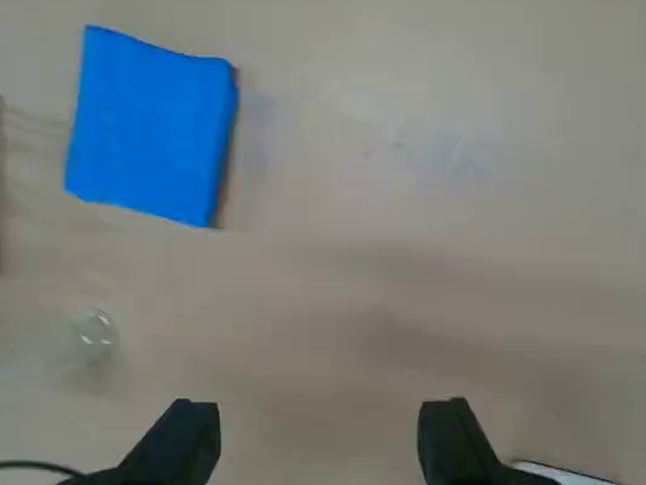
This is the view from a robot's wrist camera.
Where along the depth axis is the spot at pixel (x=340, y=402), counting from the camera? Answer in centimetres.
~55.8 cm
In this picture, how far from the camera is the spot at pixel (x=189, y=177)? Answer in centimetres.
~52.3 cm
I need to know if the spot at pixel (x=38, y=34) is closer than 100 cm to the camera. Write 1 for yes and 0 for no.
1
Which sits in front relative to the camera, the spot at pixel (x=397, y=172) or the spot at pixel (x=24, y=471)?
The spot at pixel (x=397, y=172)
Find out if the spot at pixel (x=42, y=302) is farther than 100 cm from the camera
Write 1 for yes and 0 for no.
0
Depth to the spot at pixel (x=15, y=62), please. Answer in centimetres.
~58.7 cm
